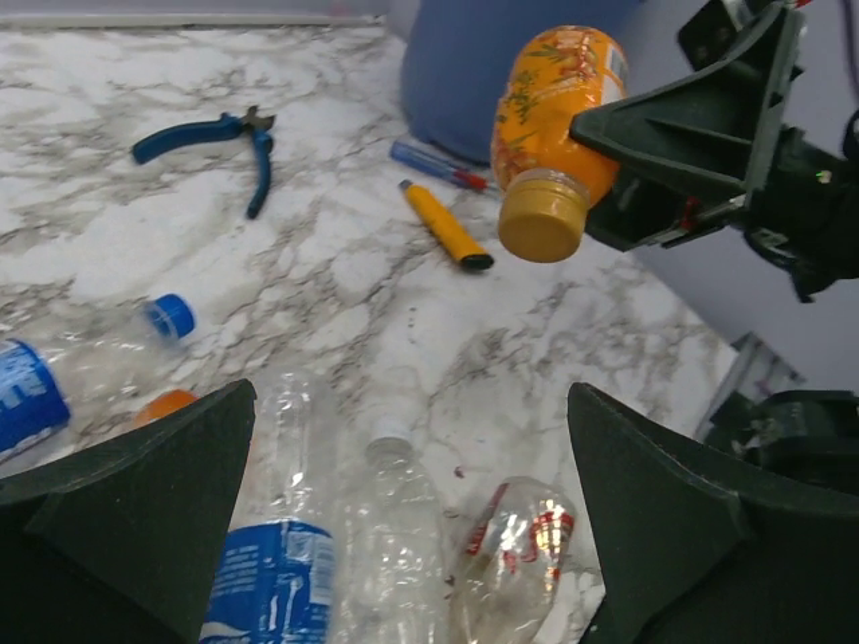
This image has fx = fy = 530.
**Question:** In this photo, which way should my eyes move to go from the blue-capped bottle at pixel (273, 591) to the orange-tinted bottle at pixel (571, 70), right or left?
**Answer:** Right

**Question:** If the gripper moves right in the camera's view, relative to the orange-tinted bottle at pixel (571, 70) is it heading toward it or away from it?
**Answer:** Toward it

**Question:** Should a centred tool travel away from or towards the left side of the frame to grab the blue-capped bottle at pixel (273, 591)?
**Answer:** Towards

